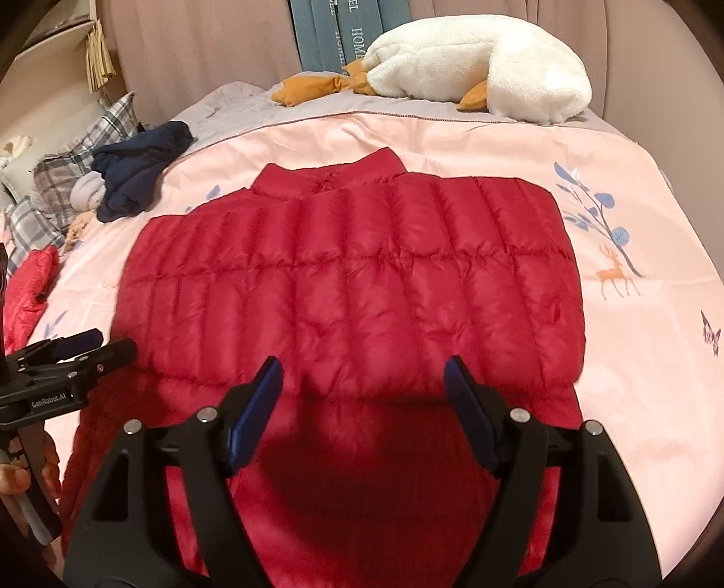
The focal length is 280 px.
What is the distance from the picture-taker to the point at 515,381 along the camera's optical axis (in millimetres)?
131

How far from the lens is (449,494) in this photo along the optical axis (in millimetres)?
106

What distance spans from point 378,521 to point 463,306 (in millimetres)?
125

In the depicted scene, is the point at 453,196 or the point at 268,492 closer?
the point at 268,492

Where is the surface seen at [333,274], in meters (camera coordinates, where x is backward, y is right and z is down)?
(-0.182, -0.019, -0.008)

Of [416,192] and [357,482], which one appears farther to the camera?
[416,192]

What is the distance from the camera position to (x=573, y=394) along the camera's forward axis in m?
0.13

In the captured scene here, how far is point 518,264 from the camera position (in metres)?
0.15

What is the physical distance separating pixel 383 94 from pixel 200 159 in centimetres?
40.6

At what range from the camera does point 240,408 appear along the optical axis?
7.6 cm

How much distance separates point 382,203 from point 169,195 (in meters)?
0.54

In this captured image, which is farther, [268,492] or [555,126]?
[555,126]

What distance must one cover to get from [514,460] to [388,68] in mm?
627

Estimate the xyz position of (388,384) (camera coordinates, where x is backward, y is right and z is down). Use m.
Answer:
(-0.143, 0.014, 0.052)

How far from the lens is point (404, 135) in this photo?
39.5 centimetres

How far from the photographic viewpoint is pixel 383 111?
15.46 inches

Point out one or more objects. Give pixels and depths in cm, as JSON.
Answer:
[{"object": "white goose plush", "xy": [475, 68], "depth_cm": 37.1}, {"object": "crumpled navy garment", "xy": [135, 177], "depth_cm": 41.8}]

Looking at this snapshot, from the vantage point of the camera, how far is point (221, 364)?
159 mm
